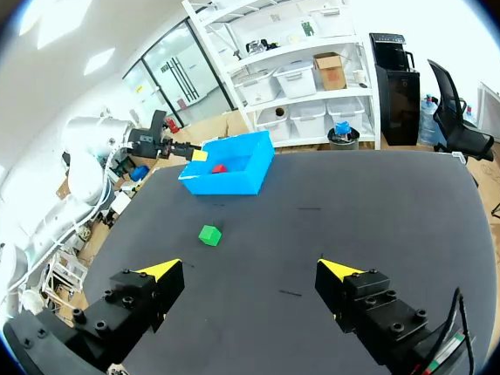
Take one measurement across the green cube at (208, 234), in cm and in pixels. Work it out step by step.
Actual size ≈ 4.7 cm
Edges: (199, 231), (221, 239)
Size in pixels = √((221 - 199)² + (239 - 231)²) = 23 px
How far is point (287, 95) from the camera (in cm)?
122.2
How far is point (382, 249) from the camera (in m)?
0.229
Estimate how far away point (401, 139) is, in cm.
120.6
